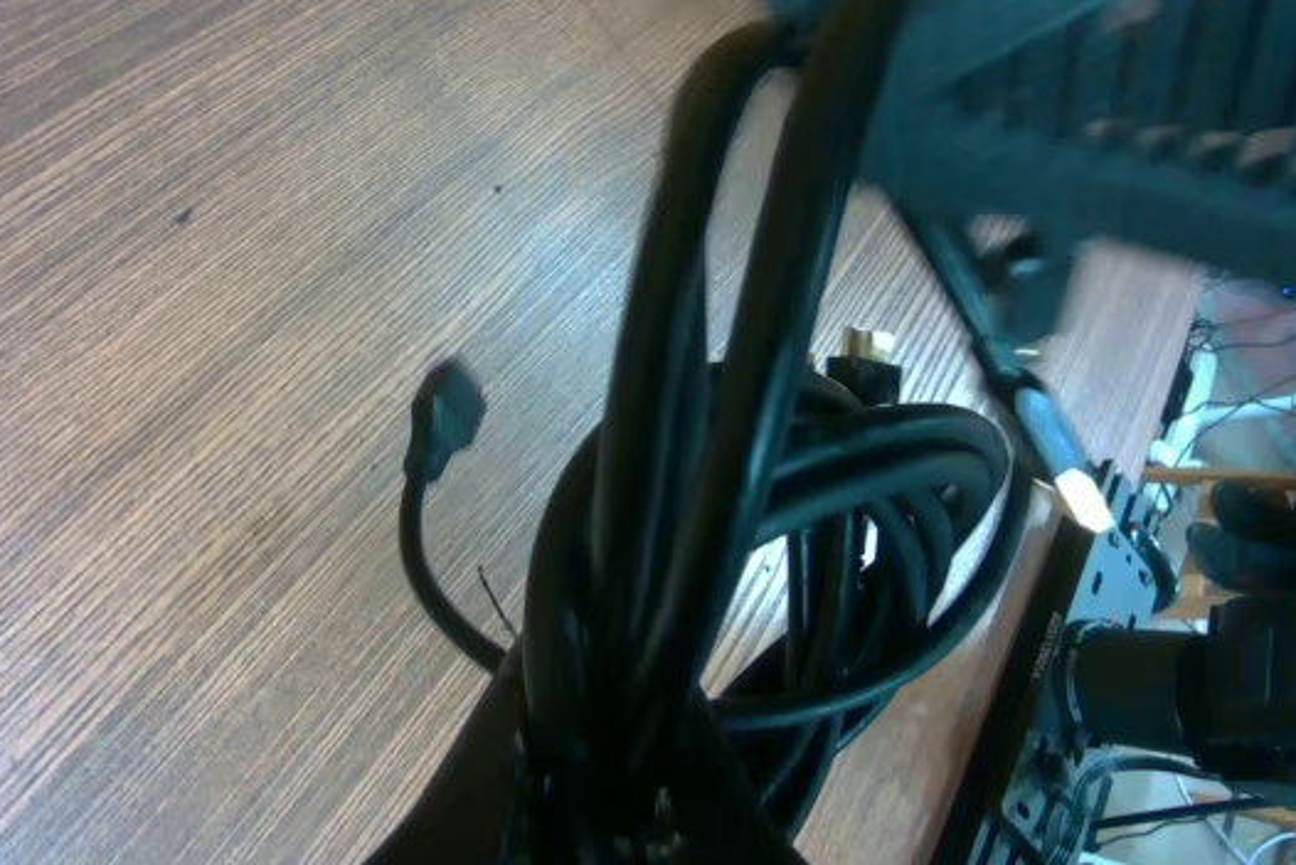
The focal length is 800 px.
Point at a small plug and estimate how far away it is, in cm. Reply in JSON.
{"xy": [449, 400], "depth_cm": 31.9}
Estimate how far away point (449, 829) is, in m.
0.06
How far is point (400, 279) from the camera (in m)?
0.32
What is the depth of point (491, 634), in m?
0.31
